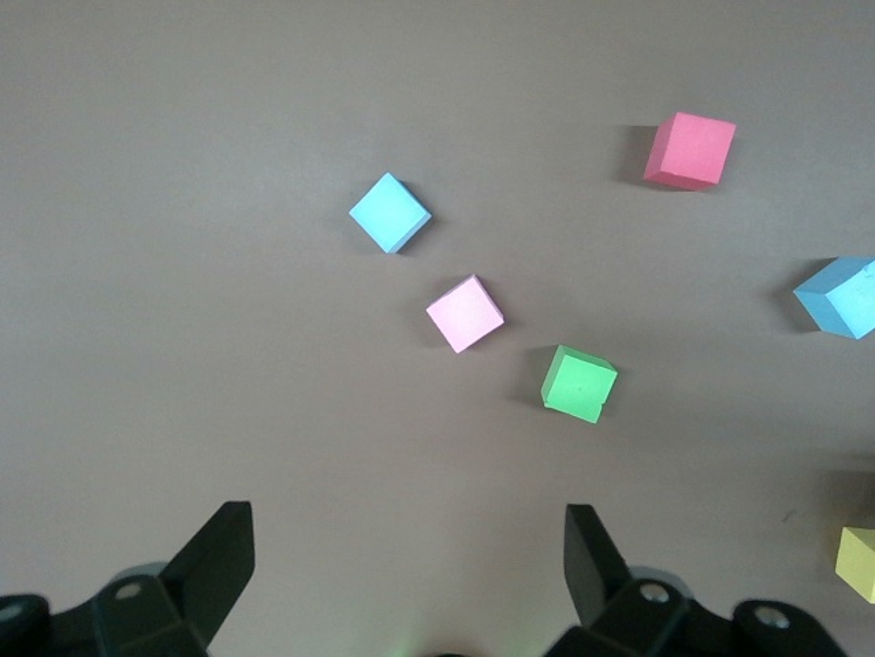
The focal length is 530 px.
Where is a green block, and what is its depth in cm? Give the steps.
Location: (579, 382)
Edge pixels: (568, 413), (588, 355)
Apparent span = √((588 - 568)² + (413 - 355)²) = 61 px
Real span ≈ 6.7 cm
Distance from the camera = focal length × real span / apparent span = 530 × 6.7 / 61 = 58.2 cm
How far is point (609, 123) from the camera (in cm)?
58.5
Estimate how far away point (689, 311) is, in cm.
61.1
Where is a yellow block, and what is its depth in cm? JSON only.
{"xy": [852, 561], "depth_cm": 61.5}
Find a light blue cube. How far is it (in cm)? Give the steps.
Location: (390, 215)
Edge pixels: (368, 192), (411, 236)
Apparent span = √((411 - 368)² + (236 - 192)²) = 62 px
Real span ≈ 6.4 cm
Distance from the camera = focal length × real span / apparent span = 530 × 6.4 / 62 = 54.7 cm
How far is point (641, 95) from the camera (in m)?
0.577
